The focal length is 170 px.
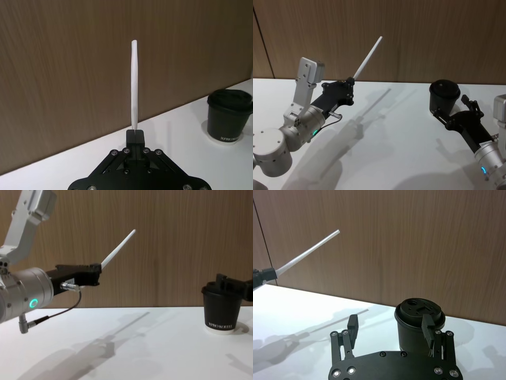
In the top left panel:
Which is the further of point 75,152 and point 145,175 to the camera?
point 75,152

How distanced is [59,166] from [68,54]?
224mm

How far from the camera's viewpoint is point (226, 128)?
346 millimetres

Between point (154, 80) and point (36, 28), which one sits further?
point (154, 80)

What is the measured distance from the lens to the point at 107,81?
0.375 m

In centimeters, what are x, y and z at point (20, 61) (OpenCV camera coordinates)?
(-17.3, -5.5, 27.9)

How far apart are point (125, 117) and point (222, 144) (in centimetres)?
23.2

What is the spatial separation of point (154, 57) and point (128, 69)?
77 mm

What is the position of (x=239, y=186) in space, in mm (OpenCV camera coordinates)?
(193, 157, 285)

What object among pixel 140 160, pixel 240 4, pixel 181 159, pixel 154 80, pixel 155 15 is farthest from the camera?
pixel 240 4

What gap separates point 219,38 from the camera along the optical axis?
51.7 centimetres

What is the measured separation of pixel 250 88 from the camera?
0.624m

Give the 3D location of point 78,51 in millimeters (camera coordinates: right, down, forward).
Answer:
(-89, -81, 321)

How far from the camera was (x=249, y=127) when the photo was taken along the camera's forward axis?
42.7cm

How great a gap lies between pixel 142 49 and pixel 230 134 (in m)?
0.261

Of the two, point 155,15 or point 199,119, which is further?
point 199,119

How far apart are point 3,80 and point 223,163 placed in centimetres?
42.6

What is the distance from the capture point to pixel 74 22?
30.0 cm

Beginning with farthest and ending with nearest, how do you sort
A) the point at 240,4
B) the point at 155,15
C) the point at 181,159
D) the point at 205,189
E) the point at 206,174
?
the point at 240,4, the point at 155,15, the point at 181,159, the point at 206,174, the point at 205,189

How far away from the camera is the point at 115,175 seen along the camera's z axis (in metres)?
0.128

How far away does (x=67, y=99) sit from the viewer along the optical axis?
1.132 ft

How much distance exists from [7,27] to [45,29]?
0.173 ft

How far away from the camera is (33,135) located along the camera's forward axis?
0.335 meters
